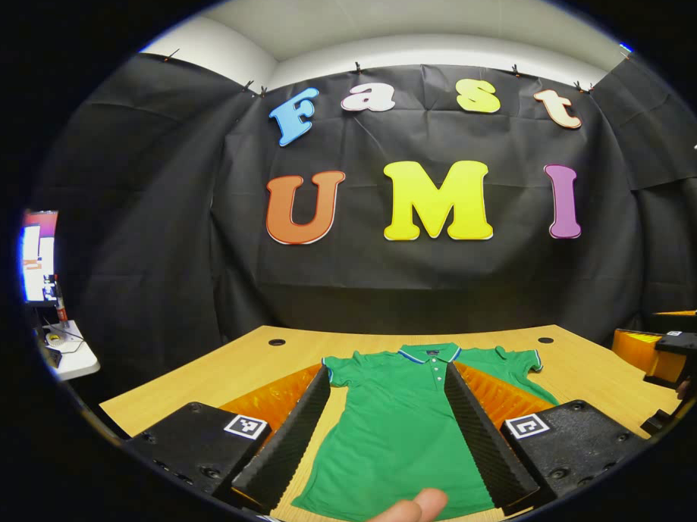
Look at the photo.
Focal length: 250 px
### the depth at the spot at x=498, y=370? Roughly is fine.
40 centimetres

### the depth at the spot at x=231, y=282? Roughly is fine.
87 centimetres

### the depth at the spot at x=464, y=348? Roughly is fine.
57 centimetres

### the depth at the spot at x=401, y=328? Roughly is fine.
73 centimetres

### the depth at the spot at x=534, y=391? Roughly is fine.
29 centimetres

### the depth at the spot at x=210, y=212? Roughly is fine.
88 centimetres

